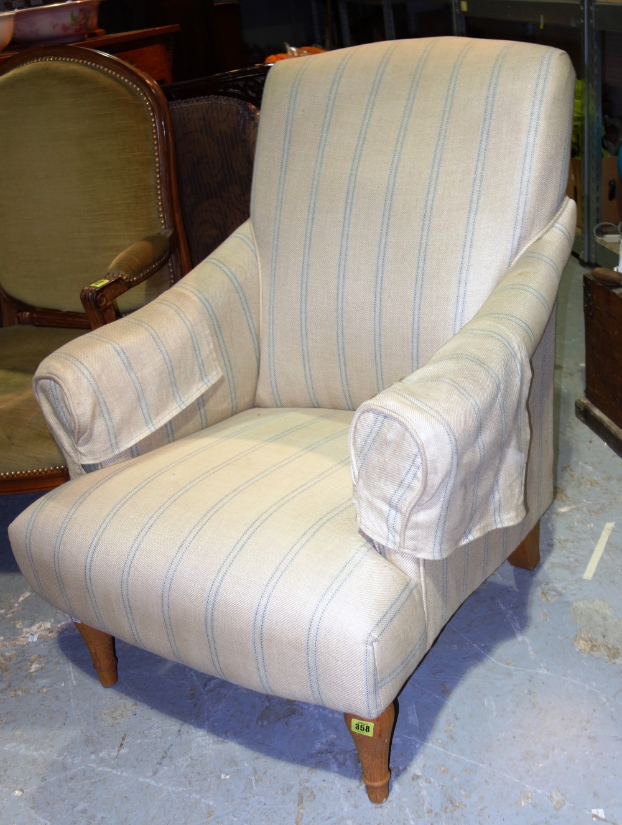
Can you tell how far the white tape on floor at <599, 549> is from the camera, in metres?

The camera is 2.38 metres from the white tape on floor at <599, 549>.

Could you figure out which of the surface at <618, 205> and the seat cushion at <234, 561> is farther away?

That's the surface at <618, 205>.

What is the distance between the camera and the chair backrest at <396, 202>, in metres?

Roughly 2.19 metres.

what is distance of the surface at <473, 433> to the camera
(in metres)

The depth is 1.82 metres.

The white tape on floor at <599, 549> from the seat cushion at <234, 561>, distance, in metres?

About 0.78 metres apart.

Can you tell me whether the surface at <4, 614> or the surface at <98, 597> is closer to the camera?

Looks like the surface at <98, 597>.

